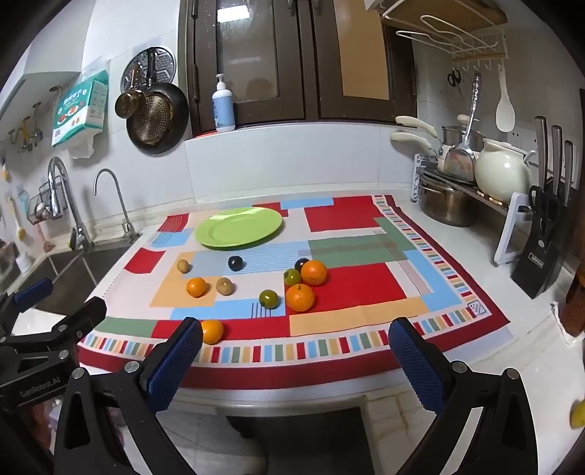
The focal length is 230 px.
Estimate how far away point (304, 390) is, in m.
0.205
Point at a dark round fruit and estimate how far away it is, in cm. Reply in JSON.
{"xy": [234, 262], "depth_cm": 39.4}
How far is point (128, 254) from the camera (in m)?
0.494
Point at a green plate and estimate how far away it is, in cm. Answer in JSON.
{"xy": [238, 226], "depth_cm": 55.9}
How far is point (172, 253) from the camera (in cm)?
47.4
